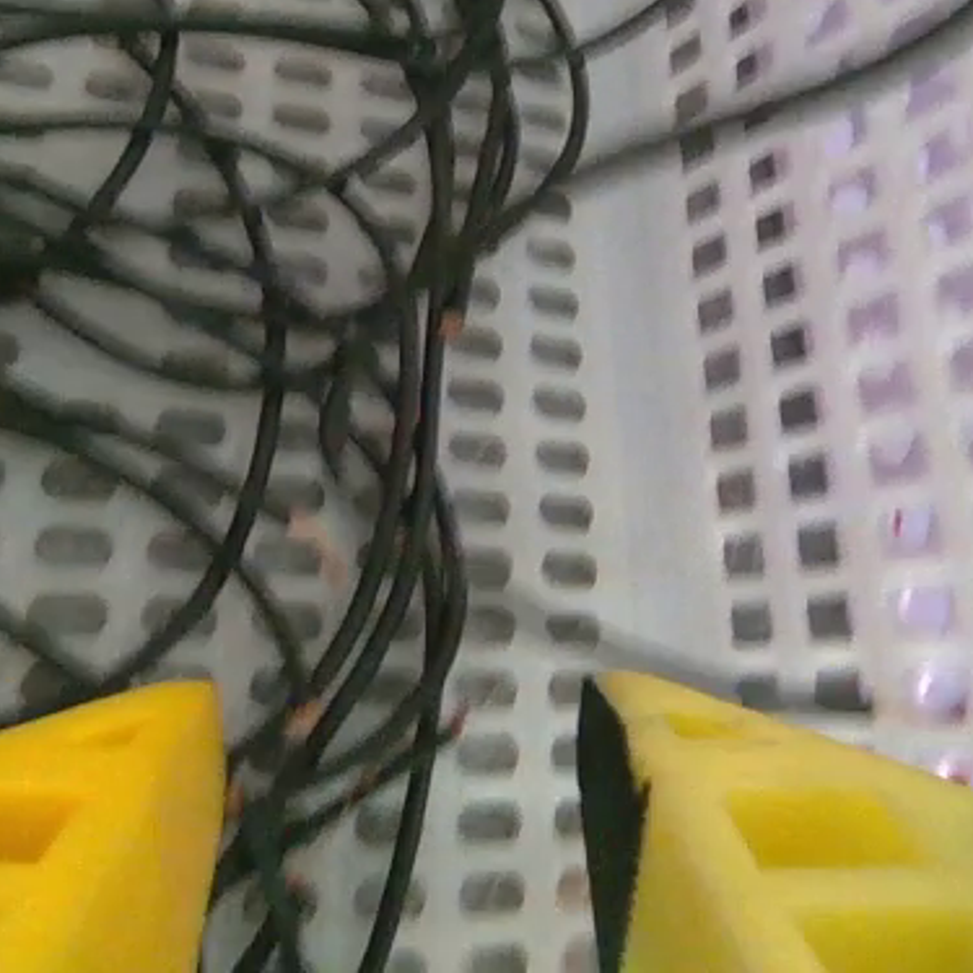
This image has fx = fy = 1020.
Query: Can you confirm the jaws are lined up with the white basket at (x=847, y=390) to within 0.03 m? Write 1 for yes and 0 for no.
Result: 0
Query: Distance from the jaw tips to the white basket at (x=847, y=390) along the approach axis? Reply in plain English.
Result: The remaining forward travel before the fingers are even with the white basket at (x=847, y=390) is 0.062 m.
